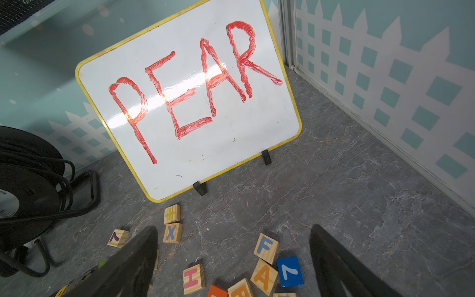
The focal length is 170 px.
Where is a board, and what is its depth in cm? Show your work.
Location: (231, 144)
Endpoints: (110, 135), (278, 55)
Apparent span = √((278 - 110)² + (135 - 55)²) = 186 px
True span ≈ 35.0 cm
Distance from the camera = focal length × true span / apparent span = 170 × 35.0 / 186 = 32.0 cm
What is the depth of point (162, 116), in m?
0.32
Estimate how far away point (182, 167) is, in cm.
34.4
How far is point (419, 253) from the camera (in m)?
0.21
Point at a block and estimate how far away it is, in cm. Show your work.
Location: (264, 276)
Endpoints: (253, 272), (274, 282)
Apparent span = √((274 - 253)² + (282 - 272)²) = 23 px
True span ≈ 3.1 cm
Distance from the camera = focal length × true span / apparent span = 170 × 3.1 / 23 = 22.9 cm
